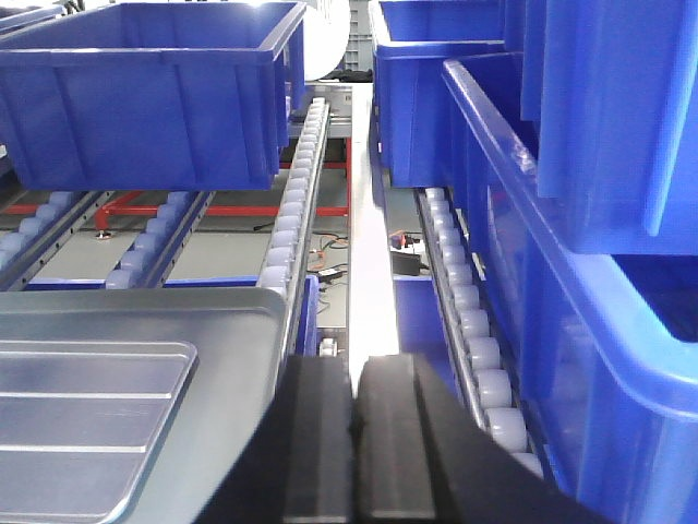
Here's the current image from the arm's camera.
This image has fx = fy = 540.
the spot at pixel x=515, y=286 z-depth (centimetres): 36.4
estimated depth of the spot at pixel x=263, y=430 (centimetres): 8.6
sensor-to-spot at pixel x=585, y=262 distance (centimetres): 21.5
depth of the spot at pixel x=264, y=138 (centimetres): 62.8
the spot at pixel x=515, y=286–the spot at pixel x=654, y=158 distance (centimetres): 17.7
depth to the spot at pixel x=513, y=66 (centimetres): 53.9
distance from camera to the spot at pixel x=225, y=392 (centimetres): 33.9
